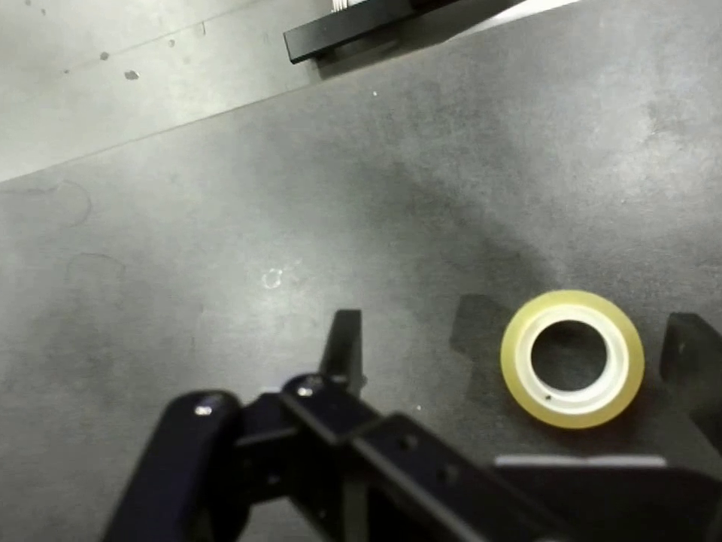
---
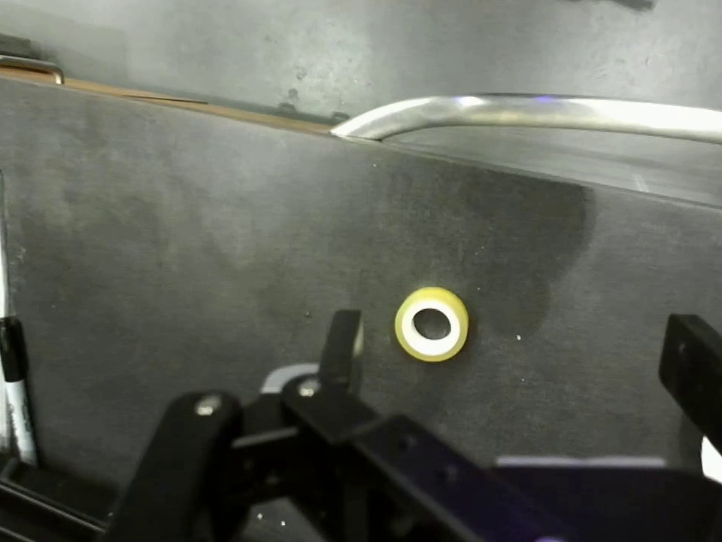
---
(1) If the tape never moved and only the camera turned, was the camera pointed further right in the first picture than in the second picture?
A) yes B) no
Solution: B
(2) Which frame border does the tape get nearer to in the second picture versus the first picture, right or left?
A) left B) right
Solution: A
